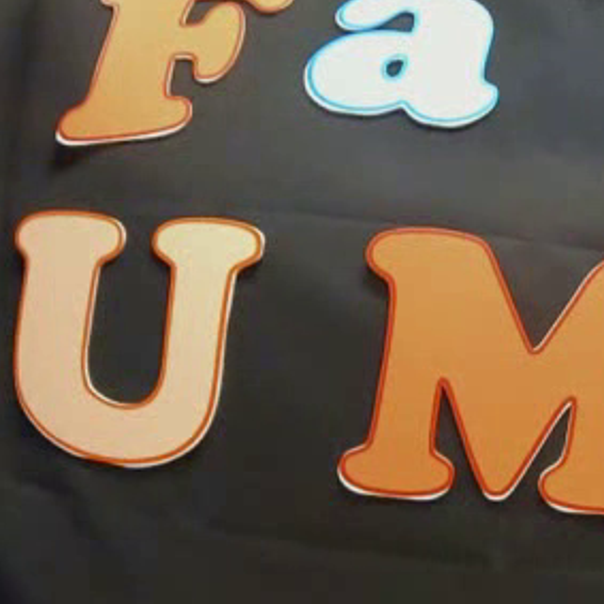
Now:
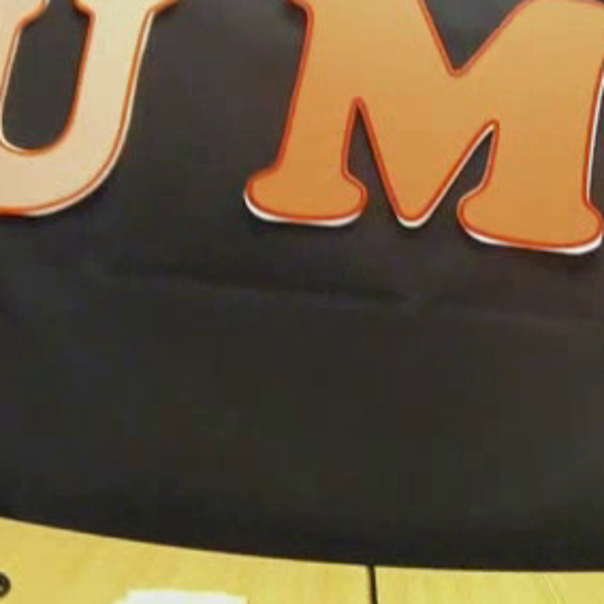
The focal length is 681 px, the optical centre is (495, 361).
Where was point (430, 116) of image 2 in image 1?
[511, 394]
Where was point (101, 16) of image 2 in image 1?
[182, 268]
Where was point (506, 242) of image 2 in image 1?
[585, 510]
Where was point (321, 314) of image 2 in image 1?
[414, 572]
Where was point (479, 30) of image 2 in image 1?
[553, 302]
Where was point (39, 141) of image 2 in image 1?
[130, 395]
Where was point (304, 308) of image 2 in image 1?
[398, 567]
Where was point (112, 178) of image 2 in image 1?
[206, 439]
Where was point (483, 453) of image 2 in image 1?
out of view
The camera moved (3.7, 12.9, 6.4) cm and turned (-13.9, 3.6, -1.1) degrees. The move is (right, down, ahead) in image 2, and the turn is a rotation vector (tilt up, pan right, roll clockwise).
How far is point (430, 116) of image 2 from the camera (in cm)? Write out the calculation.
In image 1: (511, 394)
Lens distortion: too large to triangulate
Estimated depth ≈ 61.6 cm
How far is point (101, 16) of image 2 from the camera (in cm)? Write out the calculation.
In image 1: (182, 268)
Lens distortion: too large to triangulate
Estimated depth ≈ 53.9 cm
